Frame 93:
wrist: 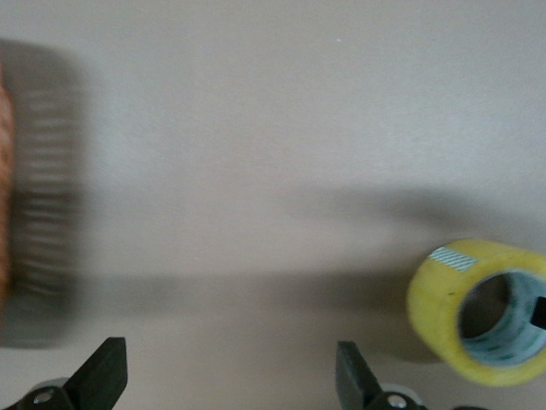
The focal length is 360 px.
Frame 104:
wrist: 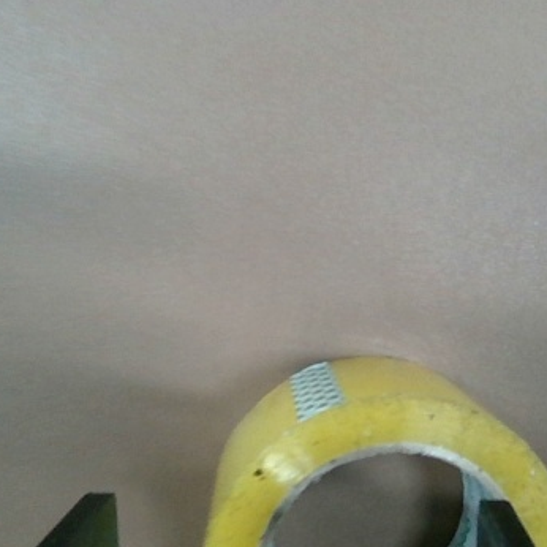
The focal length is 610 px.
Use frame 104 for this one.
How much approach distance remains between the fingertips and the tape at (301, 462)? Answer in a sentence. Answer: Along where the gripper points, the separation between its tips and the tape at (301, 462) is 0.8 cm.
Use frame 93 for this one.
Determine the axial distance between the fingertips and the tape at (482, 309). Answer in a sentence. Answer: Along the gripper's pointing direction, the tape at (482, 309) lies ahead of the fingertips by 15.3 cm.
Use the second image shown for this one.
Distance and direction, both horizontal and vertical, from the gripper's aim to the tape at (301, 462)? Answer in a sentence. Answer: Lining up the fingers on the tape at (301, 462) means moving them 0.0 cm right and 1.7 cm up.
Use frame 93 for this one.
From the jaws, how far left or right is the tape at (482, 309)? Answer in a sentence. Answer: I need to move sideways to line up with the tape at (482, 309), and the move is 21.5 cm right.
